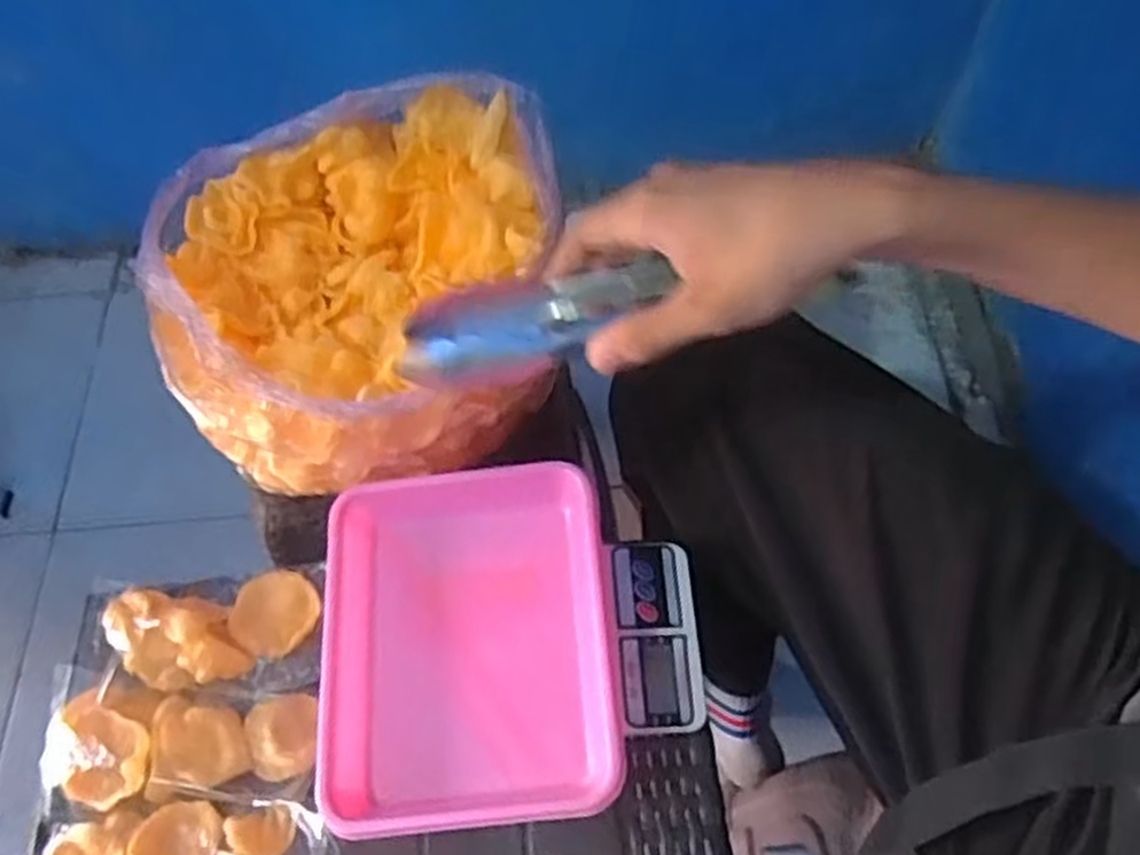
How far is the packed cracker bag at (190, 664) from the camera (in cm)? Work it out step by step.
Edge pixels: (74, 654), (322, 626)
Actual size ≈ 17.5 cm
Size in the image = √((322 - 74)² + (654 - 626)²) = 250 px
Focal length ≈ 910 px
Depth = focal length × actual size / size in the image = 910 × 17.5 / 250 = 63.7 cm
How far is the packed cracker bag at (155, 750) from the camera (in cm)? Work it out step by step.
Edge pixels: (44, 748), (314, 733)
Actual size ≈ 17.8 cm
Size in the image = √((314 - 44)² + (748 - 733)²) = 270 px
Depth = focal length × actual size / size in the image = 910 × 17.8 / 270 = 60.0 cm
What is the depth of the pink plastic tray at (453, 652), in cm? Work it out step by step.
Edge pixels: (472, 470), (470, 827)
Actual size ≈ 22.9 cm
Size in the image = √((472 - 470)² + (827 - 470)²) = 357 px
Depth = focal length × actual size / size in the image = 910 × 22.9 / 357 = 58.4 cm
